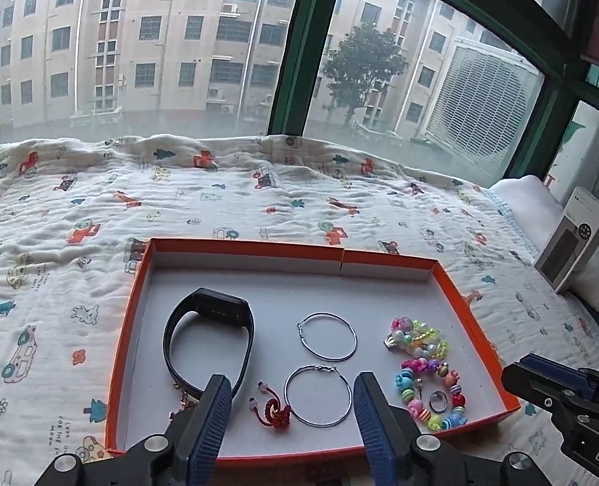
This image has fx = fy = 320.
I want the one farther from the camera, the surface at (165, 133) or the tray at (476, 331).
the surface at (165, 133)
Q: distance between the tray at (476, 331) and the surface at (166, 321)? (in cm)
approximately 27.8cm
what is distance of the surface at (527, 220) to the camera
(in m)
approximately 0.561m
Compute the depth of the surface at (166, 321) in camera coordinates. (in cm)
approximately 23.4cm
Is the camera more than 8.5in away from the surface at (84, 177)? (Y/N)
Y
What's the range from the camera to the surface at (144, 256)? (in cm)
approximately 24.5cm
